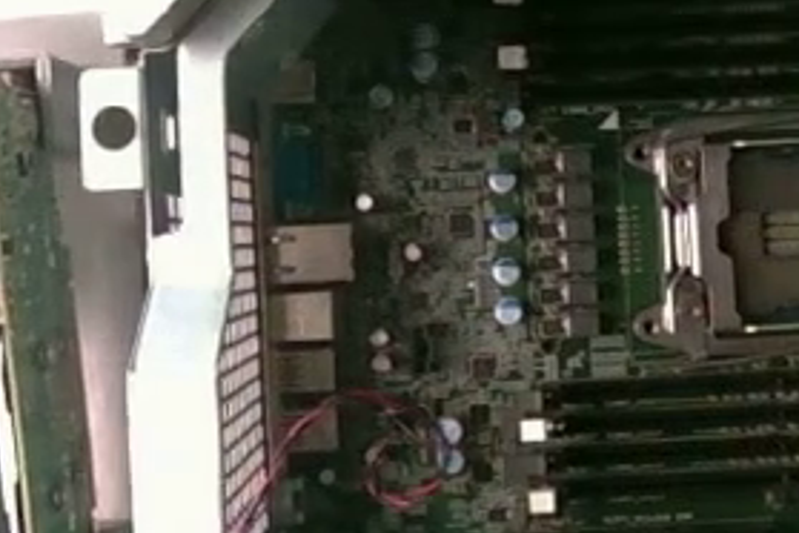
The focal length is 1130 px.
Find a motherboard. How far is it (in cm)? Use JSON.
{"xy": [688, 270], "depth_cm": 35.7}
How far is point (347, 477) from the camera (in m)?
0.36
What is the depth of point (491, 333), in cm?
36.0
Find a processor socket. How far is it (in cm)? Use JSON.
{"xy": [791, 213], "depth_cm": 36.0}
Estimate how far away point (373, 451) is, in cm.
34.9
